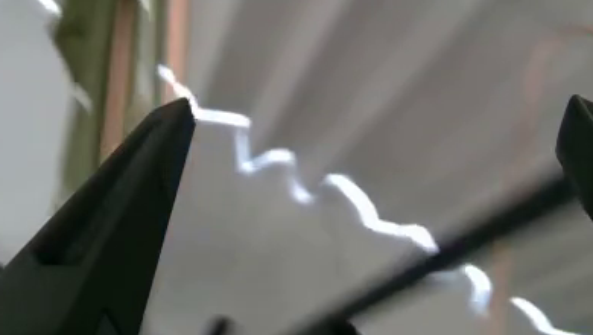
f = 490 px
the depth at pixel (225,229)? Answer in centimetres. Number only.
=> 120.0
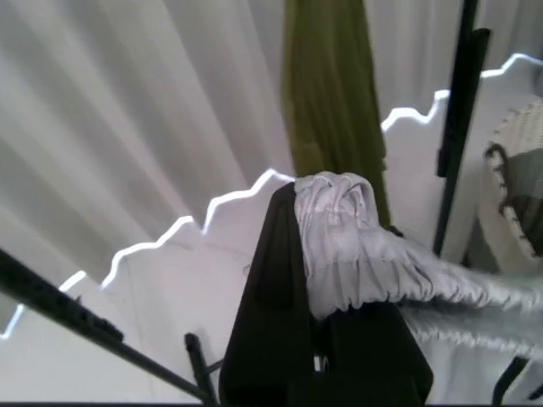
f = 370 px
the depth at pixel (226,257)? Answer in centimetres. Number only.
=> 128.1
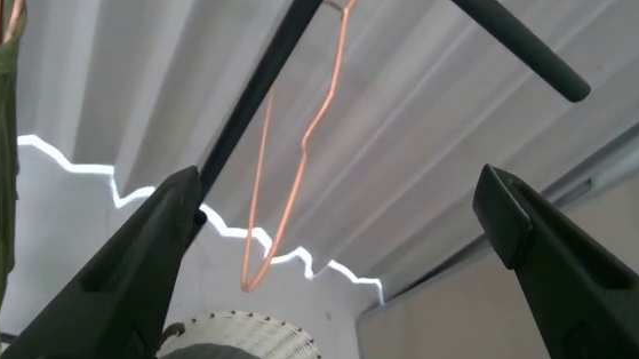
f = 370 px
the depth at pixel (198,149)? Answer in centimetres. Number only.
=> 114.1
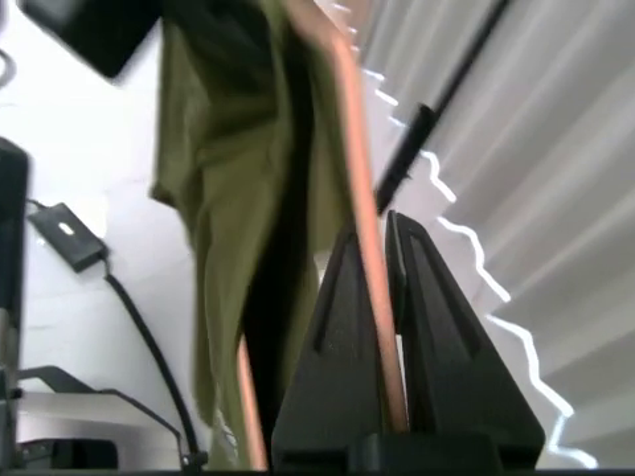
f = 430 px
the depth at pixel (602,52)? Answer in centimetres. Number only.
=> 102.2
